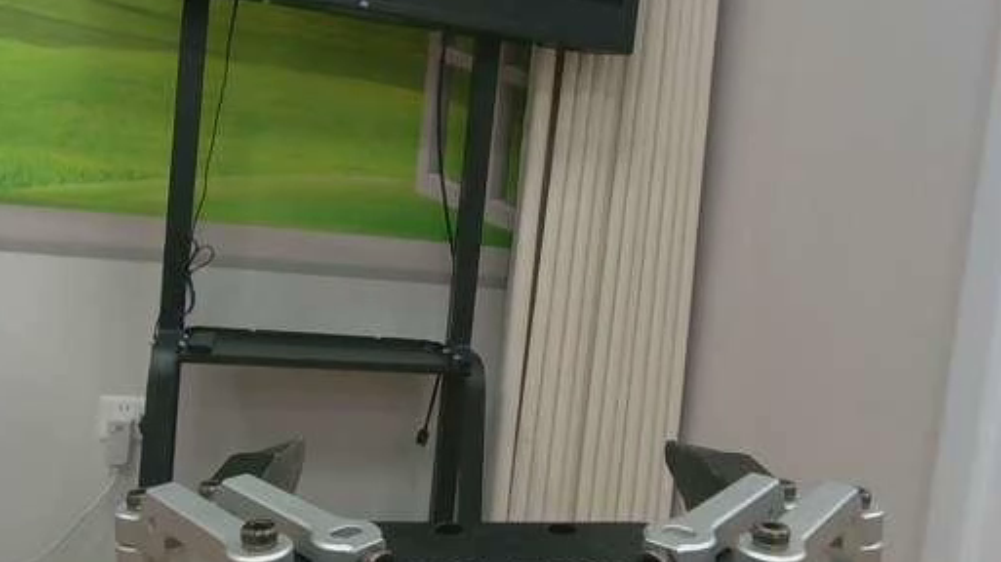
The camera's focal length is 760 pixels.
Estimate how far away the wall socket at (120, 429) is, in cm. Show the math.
Real size ~ 13.0 cm
Edges: (120, 397), (120, 467)
Apparent size = 467 - 397 = 70 px
Depth = focal length * real size / apparent size = 760 * 13.0 / 70 = 141.1 cm
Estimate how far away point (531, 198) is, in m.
1.418
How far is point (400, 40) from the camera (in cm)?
145.5
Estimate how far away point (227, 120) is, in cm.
140.5
